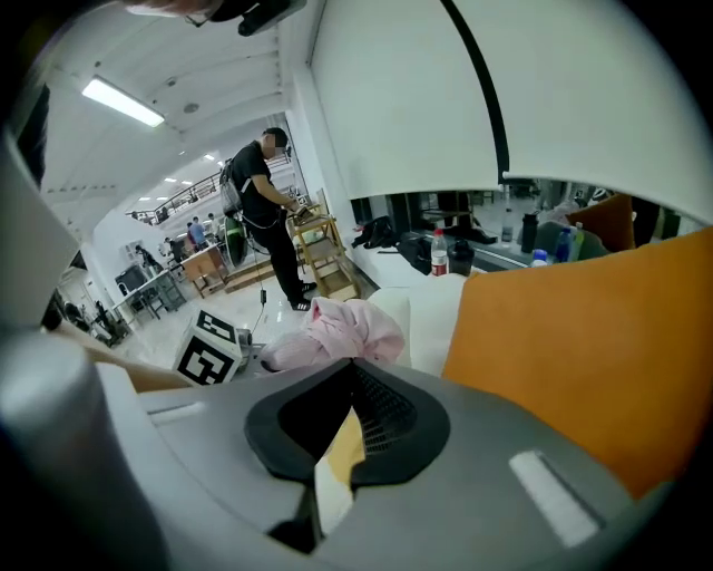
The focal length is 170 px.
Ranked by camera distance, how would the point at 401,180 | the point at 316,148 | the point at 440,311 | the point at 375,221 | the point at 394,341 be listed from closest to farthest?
the point at 394,341 < the point at 440,311 < the point at 401,180 < the point at 375,221 < the point at 316,148

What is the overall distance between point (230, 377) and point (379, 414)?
0.615 feet

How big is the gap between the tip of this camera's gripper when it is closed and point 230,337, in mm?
172

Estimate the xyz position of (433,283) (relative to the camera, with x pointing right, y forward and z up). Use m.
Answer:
(0.220, 0.451, -0.001)

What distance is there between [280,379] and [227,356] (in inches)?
5.27

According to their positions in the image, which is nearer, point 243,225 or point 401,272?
point 401,272

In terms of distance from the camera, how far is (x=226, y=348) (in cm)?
15.5

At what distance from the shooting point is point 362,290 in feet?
5.171

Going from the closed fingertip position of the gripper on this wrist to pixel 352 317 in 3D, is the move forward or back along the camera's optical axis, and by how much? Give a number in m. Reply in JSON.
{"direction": "forward", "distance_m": 0.155}

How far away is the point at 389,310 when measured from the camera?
0.556m

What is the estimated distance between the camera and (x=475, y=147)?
0.394 m

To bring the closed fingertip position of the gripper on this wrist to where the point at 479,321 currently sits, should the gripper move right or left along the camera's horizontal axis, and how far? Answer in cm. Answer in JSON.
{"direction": "right", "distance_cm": 20.6}

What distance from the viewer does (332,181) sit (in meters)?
1.784

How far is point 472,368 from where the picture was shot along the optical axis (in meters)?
0.212

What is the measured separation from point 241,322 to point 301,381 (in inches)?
79.47

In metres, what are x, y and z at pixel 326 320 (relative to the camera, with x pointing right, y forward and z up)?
(-0.044, 0.252, -0.057)

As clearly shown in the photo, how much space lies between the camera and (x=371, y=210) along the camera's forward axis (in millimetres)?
2005

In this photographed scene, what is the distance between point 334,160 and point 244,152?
107.8 cm

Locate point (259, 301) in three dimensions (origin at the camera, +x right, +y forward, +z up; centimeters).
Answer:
(-119.5, 191.3, -22.3)

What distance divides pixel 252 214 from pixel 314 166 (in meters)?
1.309

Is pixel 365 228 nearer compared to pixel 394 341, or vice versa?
pixel 394 341

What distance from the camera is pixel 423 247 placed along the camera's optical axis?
35.52 inches

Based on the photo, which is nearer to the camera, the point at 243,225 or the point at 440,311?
the point at 440,311

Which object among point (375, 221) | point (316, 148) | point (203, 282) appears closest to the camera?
point (375, 221)

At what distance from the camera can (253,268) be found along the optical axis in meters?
2.762

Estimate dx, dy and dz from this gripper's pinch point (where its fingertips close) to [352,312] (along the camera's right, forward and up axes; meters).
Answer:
(0.002, 0.159, 0.007)

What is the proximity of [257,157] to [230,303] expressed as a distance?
6.554ft
